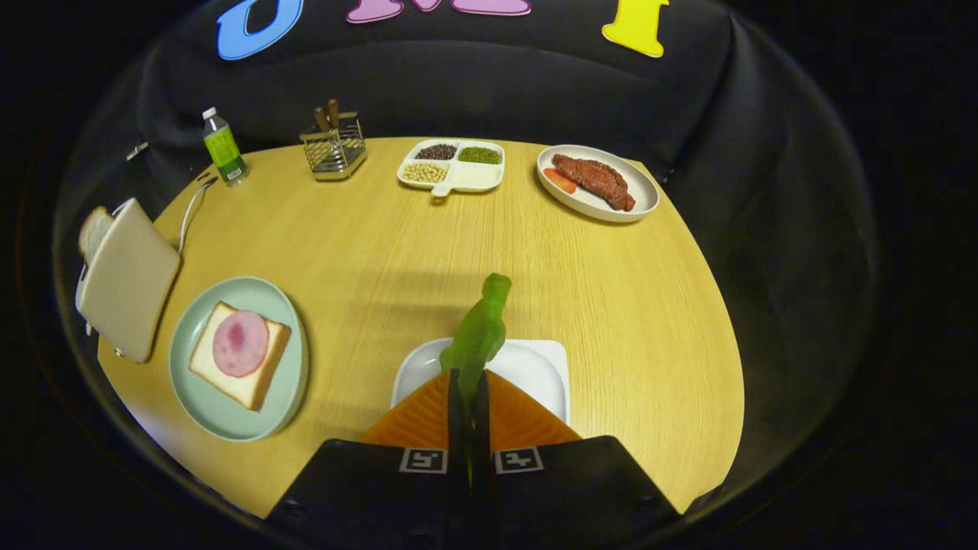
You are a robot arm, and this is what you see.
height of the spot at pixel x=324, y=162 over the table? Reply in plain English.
Its height is 0.043 meters.

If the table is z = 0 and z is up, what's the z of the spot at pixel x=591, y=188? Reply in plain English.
Its height is 0.021 meters.

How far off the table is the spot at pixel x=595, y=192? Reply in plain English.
Its height is 0.017 meters.

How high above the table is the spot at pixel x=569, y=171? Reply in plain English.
It's 0.031 meters up.

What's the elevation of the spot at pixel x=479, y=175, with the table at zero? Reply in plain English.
It's 0.017 meters up.

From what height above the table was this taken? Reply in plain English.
The camera is at 0.243 meters.

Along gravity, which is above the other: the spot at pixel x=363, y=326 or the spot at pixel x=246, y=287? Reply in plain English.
It's the spot at pixel x=246, y=287.

